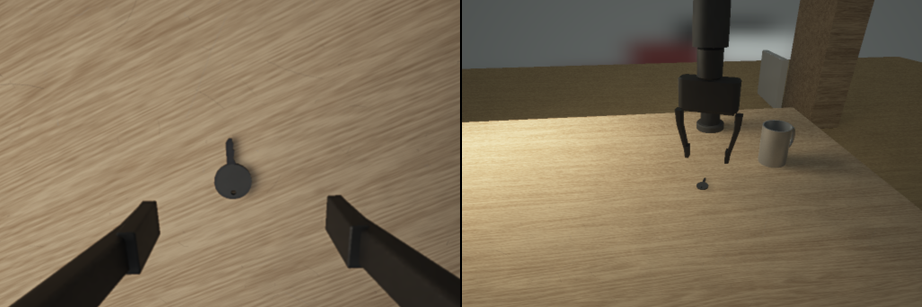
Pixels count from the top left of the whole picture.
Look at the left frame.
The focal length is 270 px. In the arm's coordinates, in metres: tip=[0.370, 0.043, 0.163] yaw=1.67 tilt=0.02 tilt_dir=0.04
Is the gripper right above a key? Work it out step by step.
Key: at (232, 176)
Where the gripper would land: (240, 168)
Offset right in the image: about -0.007 m
Offset up in the image: about -0.005 m
Image right, in the arm's axes = (cos(yaw), sin(yaw)) = (cos(1.67), sin(1.67)) = (-0.099, 0.995)
Image up, in the arm's axes = (-sin(yaw), cos(yaw)) = (-0.995, -0.099)
Move = offset right * image right + offset up * image up = -0.007 * (-0.099, 0.995) + (-0.005) * (-0.995, -0.099) = (0.006, -0.006) m
New position = tip + move = (0.370, 0.043) + (0.006, -0.006) = (0.376, 0.037) m
Distance to move = sqrt(0.006^2 + (-0.006)^2) = 0.008 m
Lined up (within 0.02 m)? 0.008 < 0.02, so yes
